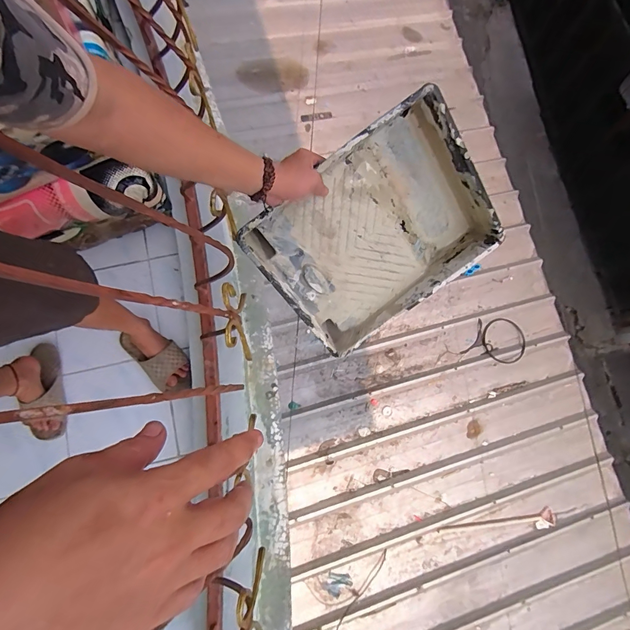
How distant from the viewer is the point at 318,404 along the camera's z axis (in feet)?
6.681

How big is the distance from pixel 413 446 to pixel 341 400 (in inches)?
18.97

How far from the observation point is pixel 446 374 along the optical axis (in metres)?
2.206

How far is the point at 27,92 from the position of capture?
0.255 meters

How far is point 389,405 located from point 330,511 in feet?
2.104

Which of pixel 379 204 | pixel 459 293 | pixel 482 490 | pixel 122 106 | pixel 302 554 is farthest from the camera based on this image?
pixel 459 293

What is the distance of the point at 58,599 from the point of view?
0.133 m

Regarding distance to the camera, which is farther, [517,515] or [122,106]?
[517,515]

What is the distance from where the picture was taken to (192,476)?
0.185 m

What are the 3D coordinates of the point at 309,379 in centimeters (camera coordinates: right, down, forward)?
(-3.3, 36.0, 206.2)

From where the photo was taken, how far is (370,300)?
0.655m

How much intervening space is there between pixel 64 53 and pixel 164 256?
92.4 centimetres

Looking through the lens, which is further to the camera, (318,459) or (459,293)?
(459,293)

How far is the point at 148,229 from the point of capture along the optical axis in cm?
116.3

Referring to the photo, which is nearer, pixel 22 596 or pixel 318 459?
pixel 22 596

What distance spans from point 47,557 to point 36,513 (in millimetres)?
18

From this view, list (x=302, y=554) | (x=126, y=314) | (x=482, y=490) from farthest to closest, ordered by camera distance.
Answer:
(x=482, y=490) → (x=302, y=554) → (x=126, y=314)

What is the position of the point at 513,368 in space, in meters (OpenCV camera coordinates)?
(1.230, 0.329, 2.269)

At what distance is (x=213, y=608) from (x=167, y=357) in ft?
2.026

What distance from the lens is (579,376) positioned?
2.299 metres

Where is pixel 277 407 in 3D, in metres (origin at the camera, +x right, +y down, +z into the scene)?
(-0.111, 0.273, 1.083)

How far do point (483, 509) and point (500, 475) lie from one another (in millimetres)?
227

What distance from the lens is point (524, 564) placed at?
2.036m
